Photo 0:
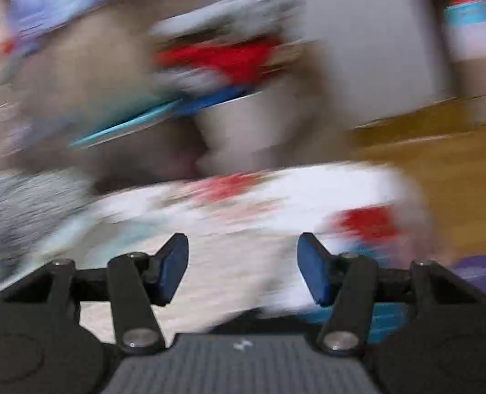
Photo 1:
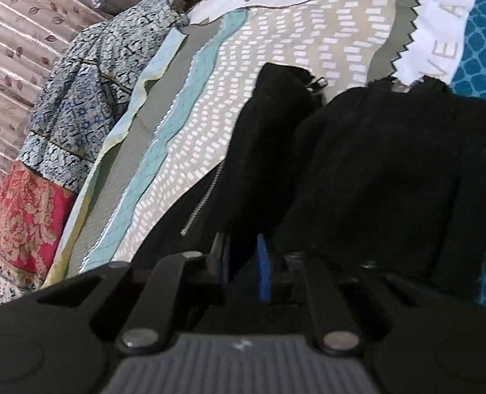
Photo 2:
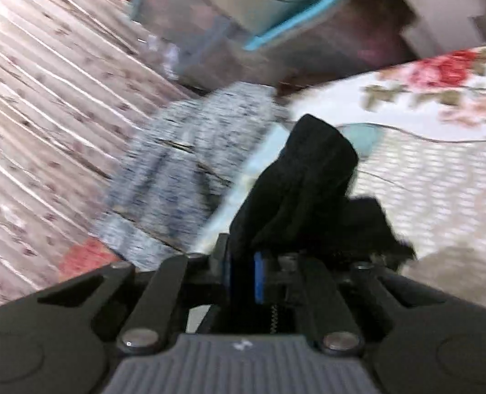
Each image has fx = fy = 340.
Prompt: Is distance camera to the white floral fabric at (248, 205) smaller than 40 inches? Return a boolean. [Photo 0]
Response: true

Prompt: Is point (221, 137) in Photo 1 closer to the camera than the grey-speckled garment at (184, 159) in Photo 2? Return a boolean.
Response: true

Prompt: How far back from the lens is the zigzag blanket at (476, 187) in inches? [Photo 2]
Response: 10.5

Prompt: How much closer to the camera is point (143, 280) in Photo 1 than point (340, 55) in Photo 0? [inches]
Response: 54.3

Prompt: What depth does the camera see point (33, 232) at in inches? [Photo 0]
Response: 24.2

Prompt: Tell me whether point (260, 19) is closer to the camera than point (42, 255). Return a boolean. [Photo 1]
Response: true

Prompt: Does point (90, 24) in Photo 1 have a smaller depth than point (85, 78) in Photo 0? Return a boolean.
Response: false

